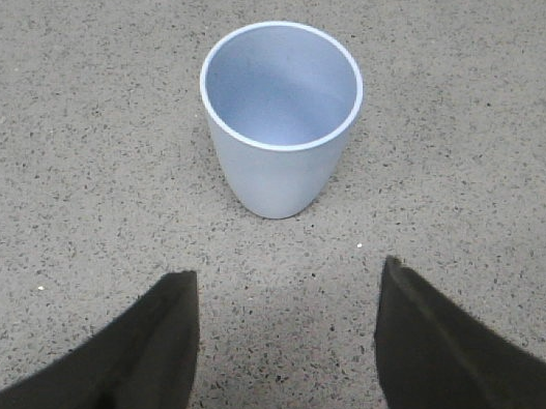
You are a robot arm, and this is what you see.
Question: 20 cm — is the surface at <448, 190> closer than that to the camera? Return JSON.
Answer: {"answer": false}

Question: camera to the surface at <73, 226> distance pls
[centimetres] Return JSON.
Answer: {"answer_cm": 32.2}

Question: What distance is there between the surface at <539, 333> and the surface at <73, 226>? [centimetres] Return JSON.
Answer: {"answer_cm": 28.8}

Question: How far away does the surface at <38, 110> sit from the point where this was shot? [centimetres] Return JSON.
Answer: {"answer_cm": 36.0}

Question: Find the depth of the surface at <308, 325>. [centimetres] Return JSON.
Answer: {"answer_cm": 29.8}

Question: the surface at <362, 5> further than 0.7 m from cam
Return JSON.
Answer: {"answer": false}

